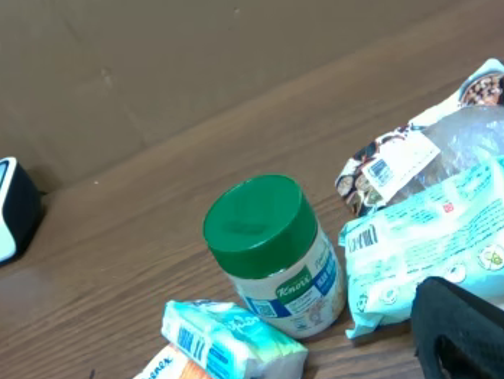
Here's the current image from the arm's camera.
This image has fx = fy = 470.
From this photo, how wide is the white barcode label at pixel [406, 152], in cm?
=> For the white barcode label at pixel [406, 152], the width is 5.0 cm.
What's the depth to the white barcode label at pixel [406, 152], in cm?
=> From where the picture was taken, the white barcode label at pixel [406, 152] is about 32.6 cm away.
